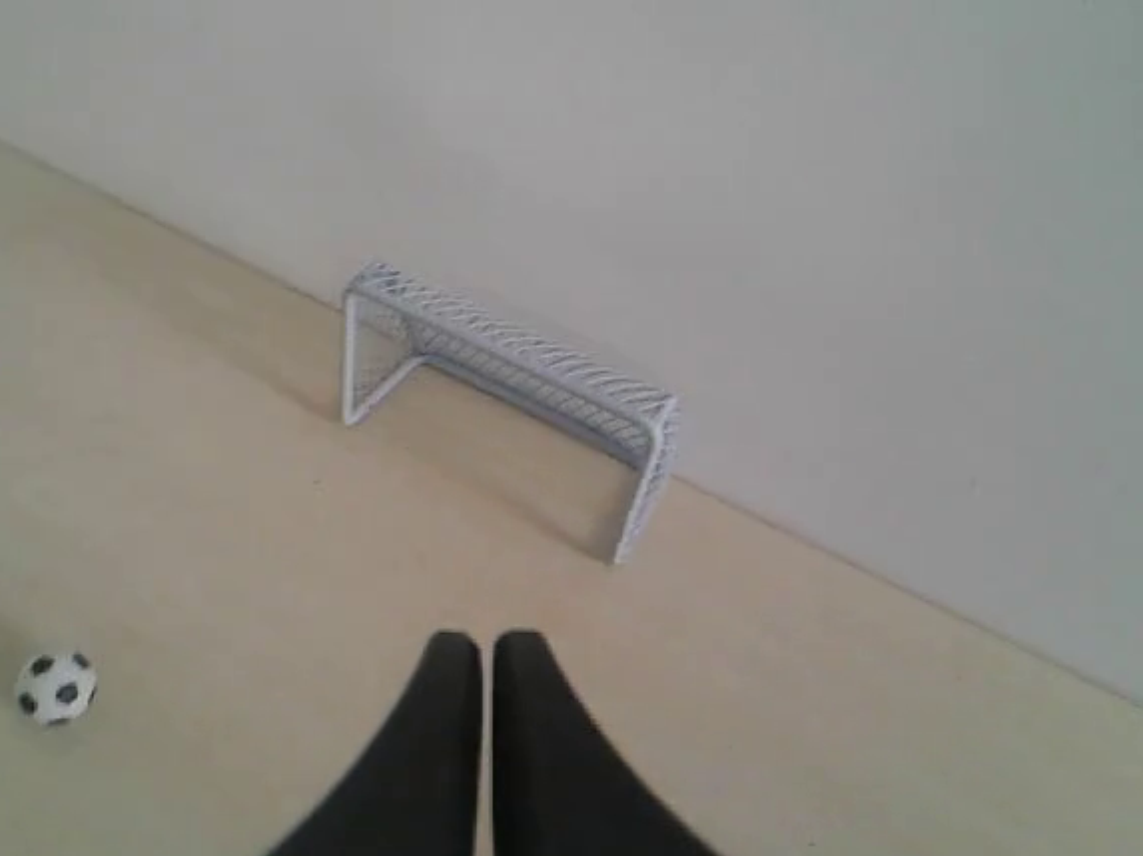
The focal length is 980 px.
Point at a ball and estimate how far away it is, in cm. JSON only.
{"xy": [54, 689], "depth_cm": 45.4}
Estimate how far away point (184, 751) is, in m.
0.477
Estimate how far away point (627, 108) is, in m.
0.505
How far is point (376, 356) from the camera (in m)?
0.644
